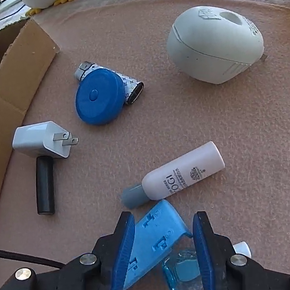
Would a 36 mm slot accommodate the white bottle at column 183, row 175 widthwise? yep
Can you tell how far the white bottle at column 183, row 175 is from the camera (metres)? 0.139 m
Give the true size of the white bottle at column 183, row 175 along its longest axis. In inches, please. 2.9 in
